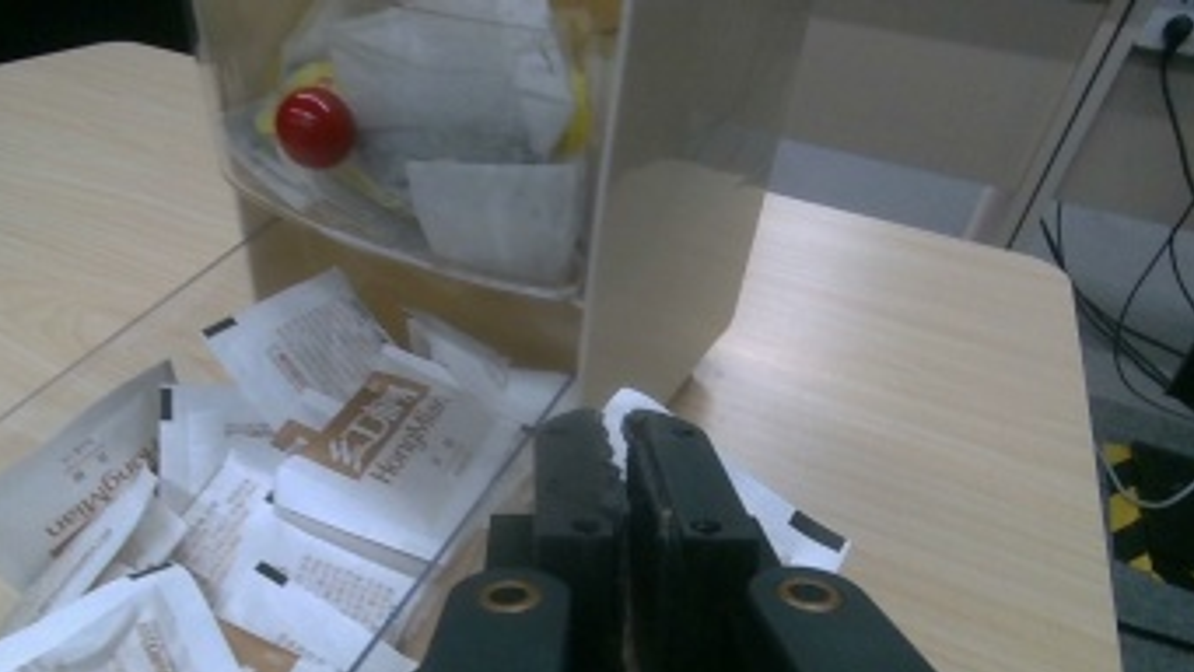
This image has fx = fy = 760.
Prompt: If the image were flipped so that up becomes down, which side of the thin white packet @ (33, 505) would the red ball knob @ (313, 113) be on, left or right?
Response: right

Prompt: From the camera's viewpoint, should the red ball knob be moved left or right to close the sideways gap to the thin white packet @ (33, 505)?
Response: left

Prompt: If the robot collected items in top-down order as shown in the photo, which of the red ball knob or the thin white packet @ (33, 505) would be collected later?
Response: the thin white packet

Prompt: If y increases upward from the bottom of the image, is the y of the thin white packet @ (33, 505) minus the y of the red ball knob negative or positive?
Response: negative

